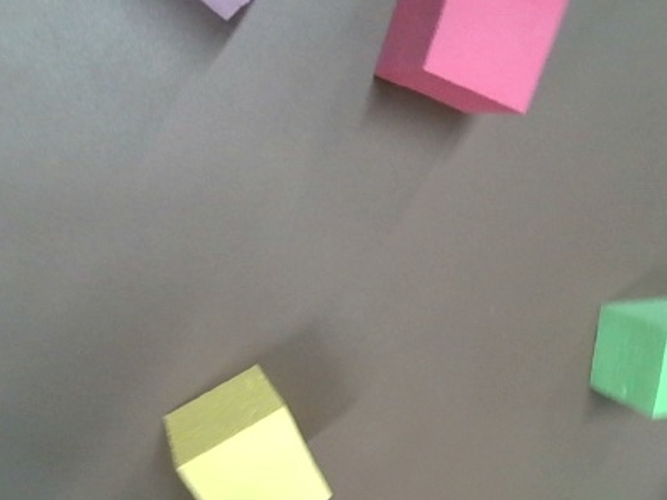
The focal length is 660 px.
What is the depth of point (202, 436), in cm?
33.1
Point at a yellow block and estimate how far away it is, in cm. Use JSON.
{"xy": [242, 458], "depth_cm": 32.4}
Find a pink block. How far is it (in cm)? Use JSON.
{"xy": [476, 21], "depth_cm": 29.5}
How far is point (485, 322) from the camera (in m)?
0.417
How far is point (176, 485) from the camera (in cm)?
38.3
